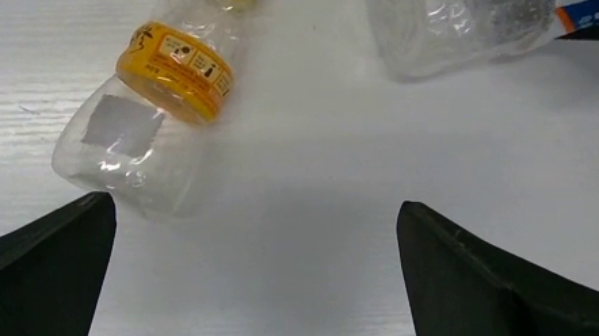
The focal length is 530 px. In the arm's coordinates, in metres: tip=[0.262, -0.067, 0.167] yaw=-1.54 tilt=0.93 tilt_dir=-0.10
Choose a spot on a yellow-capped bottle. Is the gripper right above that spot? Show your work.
Yellow-capped bottle: pixel (132, 144)
Spot straight below the gripper: (218, 186)
Gap right in the picture ≈ -0.047 m
Gap up in the picture ≈ 0.022 m
Picture right, in the arm's axes = (cos(yaw), sin(yaw)) = (cos(-1.54), sin(-1.54)) = (0.031, -1.000)
Picture up, in the arm's axes = (-sin(yaw), cos(yaw)) = (1.000, 0.031)
Move = gap right × picture right + gap up × picture up = -0.047 × (0.031, -1.000) + 0.022 × (1.000, 0.031) = (0.021, 0.048) m
New position = tip + move = (0.262, -0.067) + (0.021, 0.048) = (0.283, -0.019) m
Length of the move = √(0.021² + 0.048²) = 0.052 m
Lined up (within 0.02 m)? 0.052 ≥ 0.02, so no
